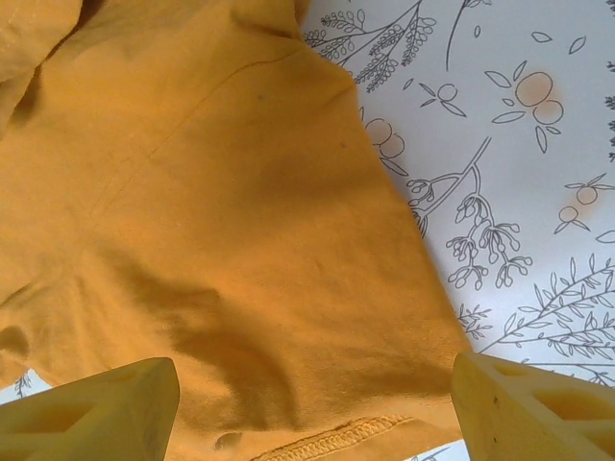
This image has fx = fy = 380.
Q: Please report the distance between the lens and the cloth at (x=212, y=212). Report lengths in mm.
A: Its depth is about 156 mm.
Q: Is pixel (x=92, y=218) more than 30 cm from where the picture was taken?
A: No
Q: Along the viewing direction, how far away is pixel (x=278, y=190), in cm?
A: The depth is 15.0 cm.
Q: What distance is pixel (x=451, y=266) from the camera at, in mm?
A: Pixel (x=451, y=266) sits about 148 mm away.
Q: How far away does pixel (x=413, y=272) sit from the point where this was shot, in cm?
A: 14.7 cm, roughly.
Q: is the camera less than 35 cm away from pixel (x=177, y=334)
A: Yes
